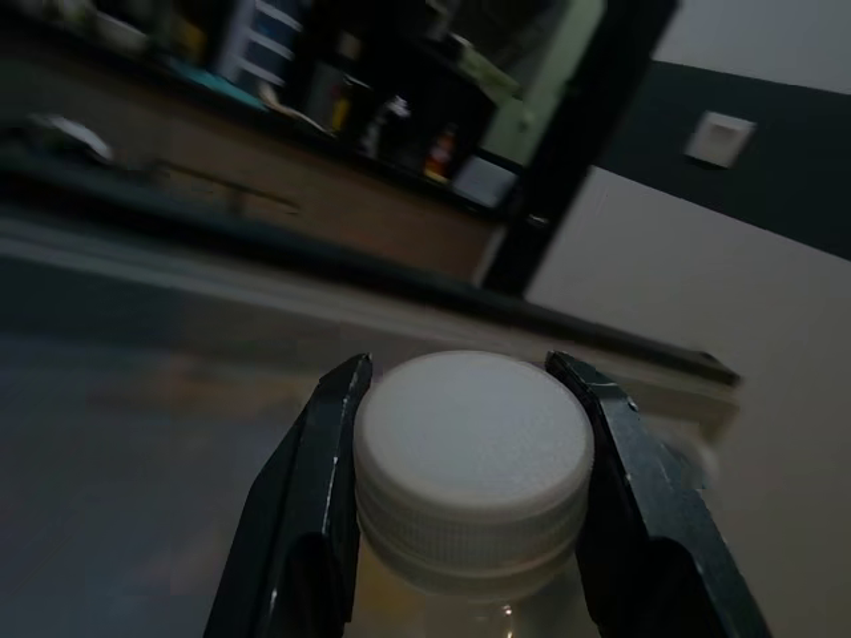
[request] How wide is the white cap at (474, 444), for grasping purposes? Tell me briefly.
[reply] About 3.2 centimeters, judging by the image.
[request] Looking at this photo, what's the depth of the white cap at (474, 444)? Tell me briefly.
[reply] Close to 7.7 centimeters.
